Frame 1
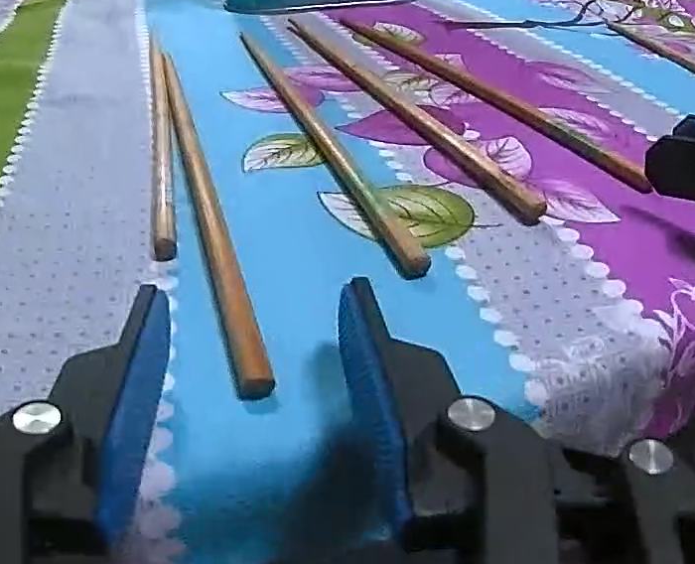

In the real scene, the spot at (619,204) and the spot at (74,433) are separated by 175 millimeters, point to point.
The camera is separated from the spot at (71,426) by 78 millimeters.
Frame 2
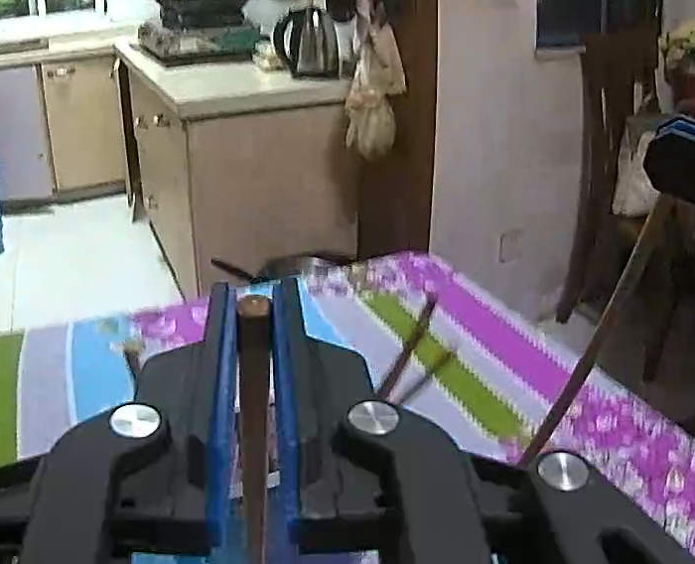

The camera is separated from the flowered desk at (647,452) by 516 millimeters.
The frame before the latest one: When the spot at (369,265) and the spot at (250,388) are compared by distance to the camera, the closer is the spot at (250,388).
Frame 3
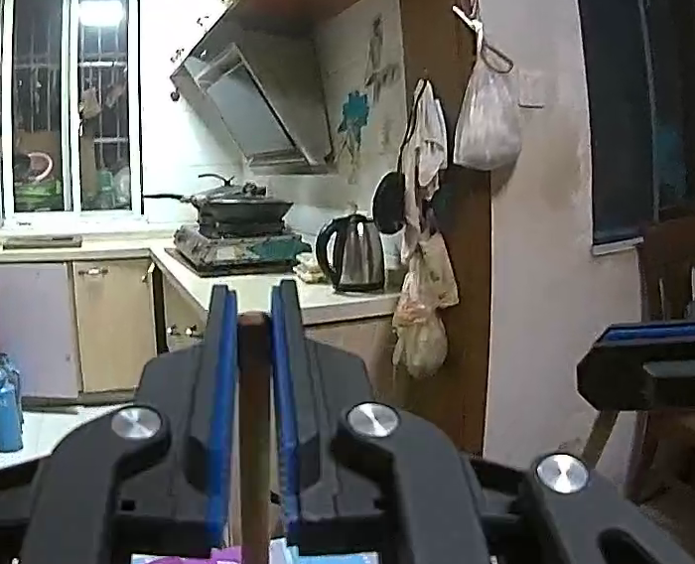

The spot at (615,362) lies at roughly 146 millimeters from the camera.
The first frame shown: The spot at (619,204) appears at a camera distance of 189 millimeters.
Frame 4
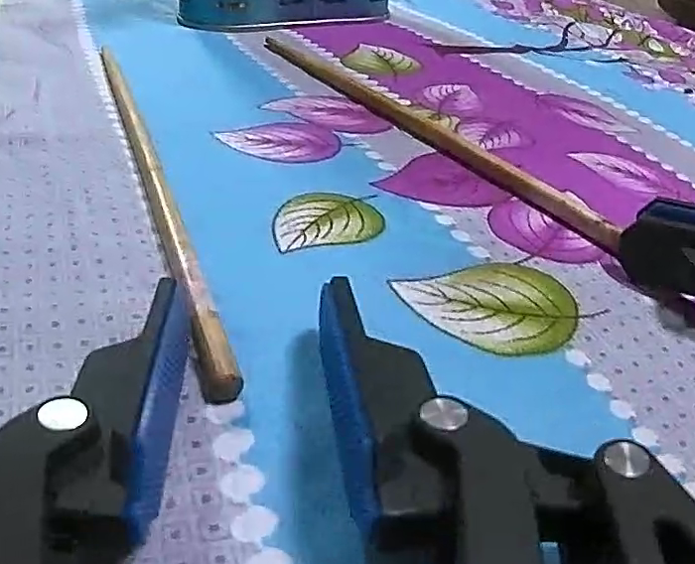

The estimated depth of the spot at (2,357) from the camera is 113 millimeters.
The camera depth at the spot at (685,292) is 145 millimeters.
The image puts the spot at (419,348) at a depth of 134 millimeters.
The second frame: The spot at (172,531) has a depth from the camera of 71 millimeters.
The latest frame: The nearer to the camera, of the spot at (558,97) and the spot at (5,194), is the spot at (5,194).
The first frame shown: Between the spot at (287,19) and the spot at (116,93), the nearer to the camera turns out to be the spot at (116,93).
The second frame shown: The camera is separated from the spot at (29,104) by 2468 millimeters.
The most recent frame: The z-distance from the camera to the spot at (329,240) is 163 millimeters.
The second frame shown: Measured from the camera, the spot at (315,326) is 725 millimeters away.
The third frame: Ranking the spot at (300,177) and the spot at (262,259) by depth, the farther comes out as the spot at (300,177).
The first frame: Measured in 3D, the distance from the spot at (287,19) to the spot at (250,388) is 304 millimeters.
